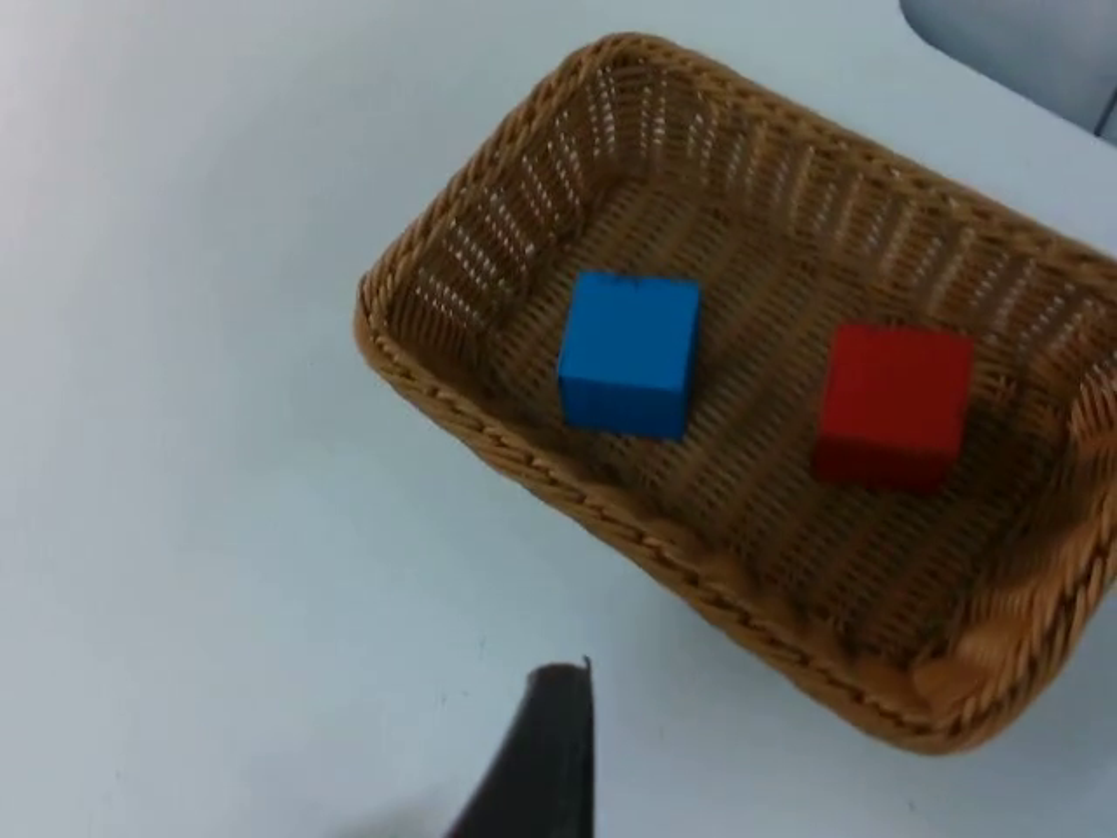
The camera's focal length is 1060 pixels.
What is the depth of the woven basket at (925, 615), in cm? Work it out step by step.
Real span ~ 19.2 cm
Edge pixels: (643, 568), (927, 172)
Span in the image = sqrt((927 - 643)**2 + (568 - 172)**2) = 487 px
Distance from the camera = focal length * real span / span in the image = 1060 * 19.2 / 487 = 41.8 cm
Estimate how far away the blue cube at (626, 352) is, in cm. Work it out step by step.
Real span ~ 6.6 cm
Edge pixels: (617, 432), (636, 278)
Span in the image = sqrt((636 - 617)**2 + (432 - 278)**2) = 155 px
Distance from the camera = focal length * real span / span in the image = 1060 * 6.6 / 155 = 45.1 cm
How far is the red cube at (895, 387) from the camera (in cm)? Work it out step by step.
Real span ~ 6.3 cm
Edge pixels: (882, 487), (904, 328)
Span in the image = sqrt((904 - 882)**2 + (487 - 328)**2) = 161 px
Distance from the camera = focal length * real span / span in the image = 1060 * 6.3 / 161 = 41.5 cm
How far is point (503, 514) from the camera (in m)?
0.462
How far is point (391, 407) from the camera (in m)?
0.490
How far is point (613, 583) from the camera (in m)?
0.443
